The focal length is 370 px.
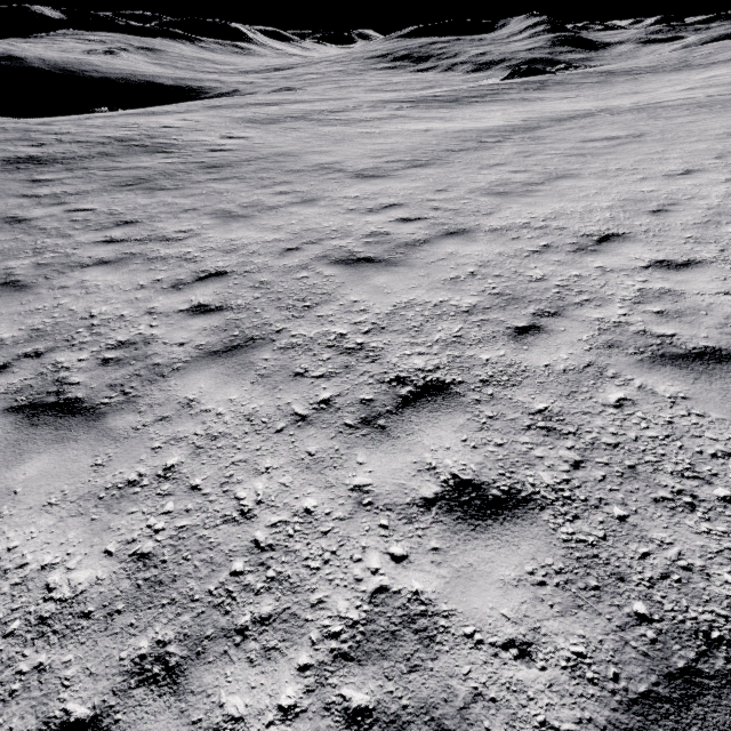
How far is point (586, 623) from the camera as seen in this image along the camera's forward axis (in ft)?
5.79

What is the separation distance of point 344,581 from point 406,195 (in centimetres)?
799

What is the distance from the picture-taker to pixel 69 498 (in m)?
2.71

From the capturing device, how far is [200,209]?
8562mm

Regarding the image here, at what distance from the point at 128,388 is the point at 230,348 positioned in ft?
3.46

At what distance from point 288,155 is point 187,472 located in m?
13.7

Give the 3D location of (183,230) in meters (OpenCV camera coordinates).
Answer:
(-3.75, -2.79, 7.53)

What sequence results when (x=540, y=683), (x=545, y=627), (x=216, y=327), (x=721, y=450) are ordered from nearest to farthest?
(x=540, y=683) → (x=545, y=627) → (x=721, y=450) → (x=216, y=327)

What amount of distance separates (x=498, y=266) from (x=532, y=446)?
10.0 ft

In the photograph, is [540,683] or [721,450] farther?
[721,450]

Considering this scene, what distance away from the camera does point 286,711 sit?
1.64 metres

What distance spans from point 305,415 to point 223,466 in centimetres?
75

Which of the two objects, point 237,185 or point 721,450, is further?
point 237,185

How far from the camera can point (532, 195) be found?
730 centimetres

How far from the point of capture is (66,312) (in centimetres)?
506

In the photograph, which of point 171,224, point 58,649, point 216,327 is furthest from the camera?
point 171,224

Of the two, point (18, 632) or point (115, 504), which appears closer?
point (18, 632)

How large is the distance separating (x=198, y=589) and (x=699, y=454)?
10.6 feet

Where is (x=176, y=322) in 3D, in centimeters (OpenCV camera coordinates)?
(-240, -54, 464)

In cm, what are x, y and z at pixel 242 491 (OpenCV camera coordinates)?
(-87, 89, 259)

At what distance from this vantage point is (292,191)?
30.9 feet

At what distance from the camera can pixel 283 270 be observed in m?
5.58

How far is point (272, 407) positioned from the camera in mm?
3256
